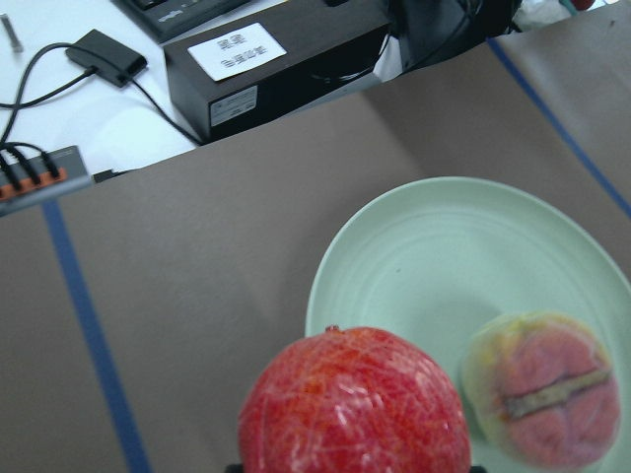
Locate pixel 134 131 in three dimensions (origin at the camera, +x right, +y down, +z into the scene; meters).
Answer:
(-0.179, -0.102, 0.450)

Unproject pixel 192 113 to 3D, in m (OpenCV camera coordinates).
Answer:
(-0.119, -0.117, 0.439)

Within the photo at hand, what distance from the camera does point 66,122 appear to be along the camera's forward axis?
44.3 centimetres

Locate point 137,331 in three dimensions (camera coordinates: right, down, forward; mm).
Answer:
(-106, 58, 272)

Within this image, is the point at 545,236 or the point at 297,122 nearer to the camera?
the point at 545,236

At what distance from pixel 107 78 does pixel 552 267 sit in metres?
0.451

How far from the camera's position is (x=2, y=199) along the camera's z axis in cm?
36.4

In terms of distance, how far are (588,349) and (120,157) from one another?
0.405m

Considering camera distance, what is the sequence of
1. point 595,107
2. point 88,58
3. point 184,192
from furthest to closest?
point 88,58
point 595,107
point 184,192

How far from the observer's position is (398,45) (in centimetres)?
56.9

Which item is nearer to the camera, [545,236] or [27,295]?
[27,295]

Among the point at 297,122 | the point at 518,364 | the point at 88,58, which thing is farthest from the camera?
the point at 88,58

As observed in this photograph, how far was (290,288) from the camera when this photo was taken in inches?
11.80

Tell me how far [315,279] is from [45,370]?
0.159 metres

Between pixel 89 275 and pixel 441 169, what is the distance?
10.56 inches

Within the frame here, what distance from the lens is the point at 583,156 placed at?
1.316 ft

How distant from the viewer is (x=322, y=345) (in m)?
0.159

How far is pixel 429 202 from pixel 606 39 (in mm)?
340

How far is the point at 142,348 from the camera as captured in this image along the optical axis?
0.878 ft

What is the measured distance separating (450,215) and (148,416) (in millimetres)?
236

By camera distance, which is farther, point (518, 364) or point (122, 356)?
point (122, 356)

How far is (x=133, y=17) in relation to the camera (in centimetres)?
51.6

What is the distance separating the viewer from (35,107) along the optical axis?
17.53 inches
